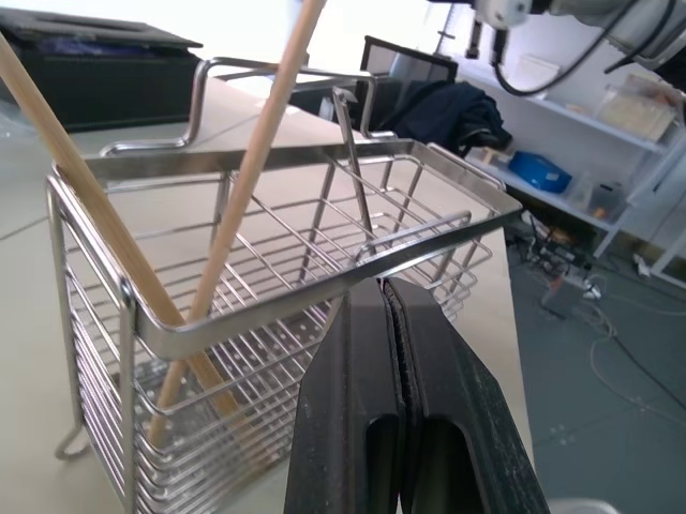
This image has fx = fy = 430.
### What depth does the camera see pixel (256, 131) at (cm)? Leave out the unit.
15.9

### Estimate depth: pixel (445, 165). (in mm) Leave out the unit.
261

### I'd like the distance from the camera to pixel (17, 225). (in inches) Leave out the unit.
12.7

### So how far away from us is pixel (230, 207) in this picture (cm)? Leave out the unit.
16.2

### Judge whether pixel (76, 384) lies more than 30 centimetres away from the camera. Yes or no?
No.

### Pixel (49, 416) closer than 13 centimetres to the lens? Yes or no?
No.

